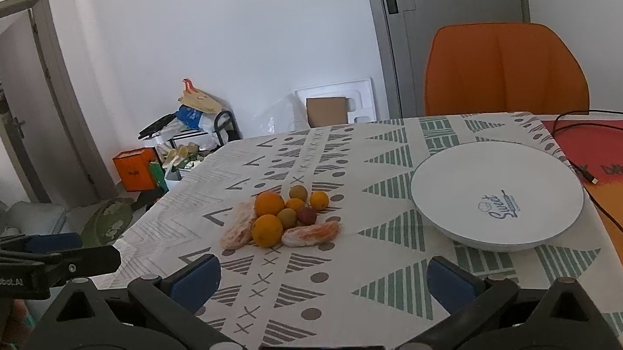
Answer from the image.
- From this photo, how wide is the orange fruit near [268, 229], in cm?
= 3.7
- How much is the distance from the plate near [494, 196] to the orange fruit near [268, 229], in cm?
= 27.5
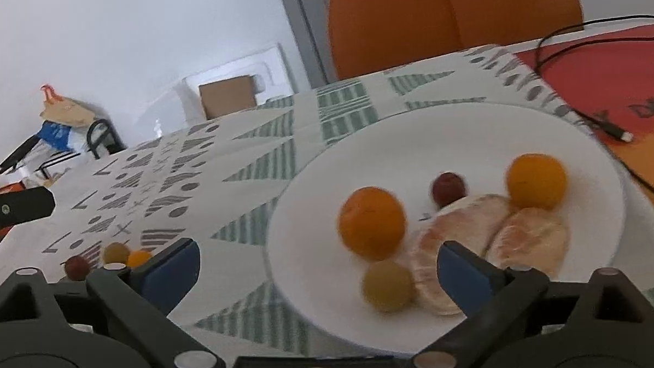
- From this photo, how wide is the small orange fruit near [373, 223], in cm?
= 4.0
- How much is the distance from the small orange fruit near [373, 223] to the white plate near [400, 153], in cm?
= 8.6
